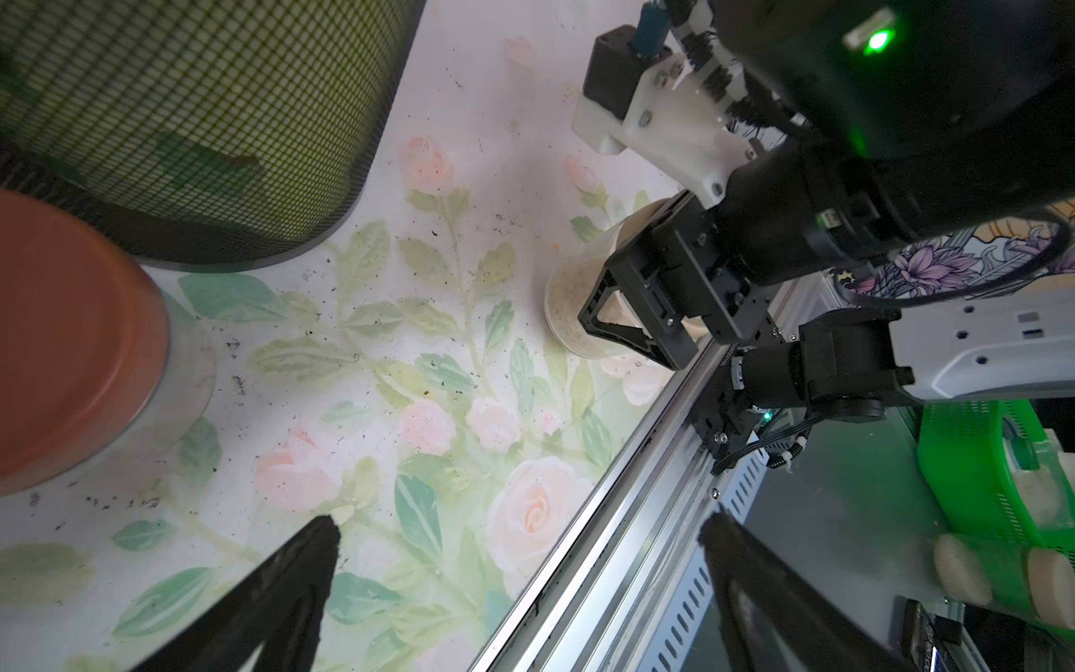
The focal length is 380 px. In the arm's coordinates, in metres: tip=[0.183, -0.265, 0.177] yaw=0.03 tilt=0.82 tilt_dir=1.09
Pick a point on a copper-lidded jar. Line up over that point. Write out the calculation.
Copper-lidded jar: pixel (87, 349)
Going straight down, the gripper lands at: (402, 465)
Offset right in the picture ≈ -0.114 m
Offset up in the picture ≈ 0.046 m
Picture right, in the arm's axes = (cos(yaw), sin(yaw)) = (cos(0.03), sin(0.03)) = (1.000, 0.030)
Picture up, in the arm's axes = (-sin(yaw), cos(yaw)) = (-0.030, 1.000)
Move = offset right * picture right + offset up * picture up = -0.114 * (1.000, 0.030) + 0.046 * (-0.030, 1.000) = (-0.115, 0.043) m
New position = tip + move = (0.183, -0.265) + (-0.115, 0.043) = (0.068, -0.222) m
Length of the move = sqrt((-0.115)^2 + 0.043^2) = 0.123 m
Lined up before the move (within 0.02 m)? 0.123 >= 0.02, so no
